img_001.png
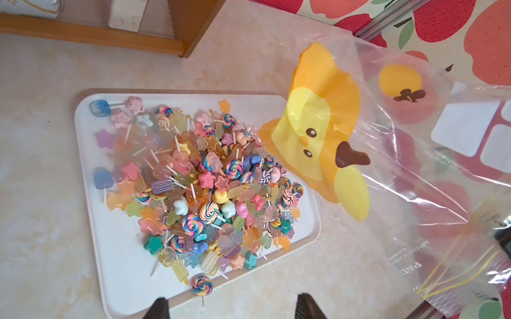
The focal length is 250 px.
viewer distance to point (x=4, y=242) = 0.230 m
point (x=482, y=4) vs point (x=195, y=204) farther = point (x=482, y=4)
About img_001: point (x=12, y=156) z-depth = 0.249 m
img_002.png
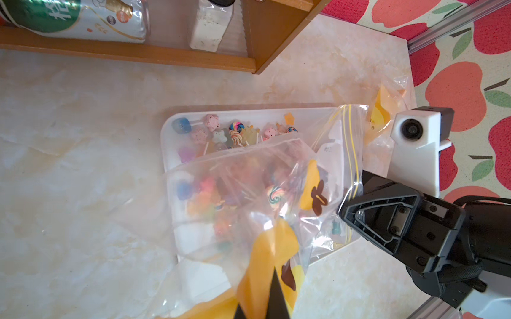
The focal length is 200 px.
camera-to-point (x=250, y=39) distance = 0.337 m
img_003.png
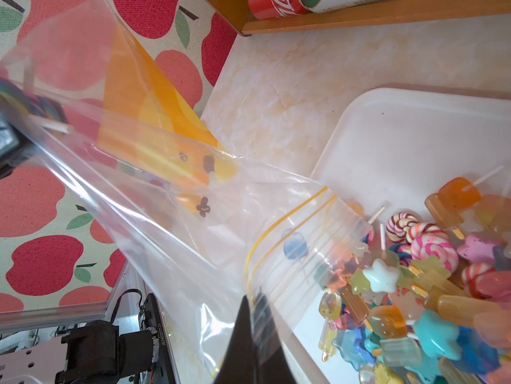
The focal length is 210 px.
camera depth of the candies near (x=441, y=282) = 0.145 m
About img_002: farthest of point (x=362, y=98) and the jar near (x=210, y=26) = point (x=362, y=98)
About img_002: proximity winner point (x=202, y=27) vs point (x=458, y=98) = point (x=202, y=27)
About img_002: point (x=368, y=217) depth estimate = 0.189 m
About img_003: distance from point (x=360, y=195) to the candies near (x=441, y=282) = 0.095 m
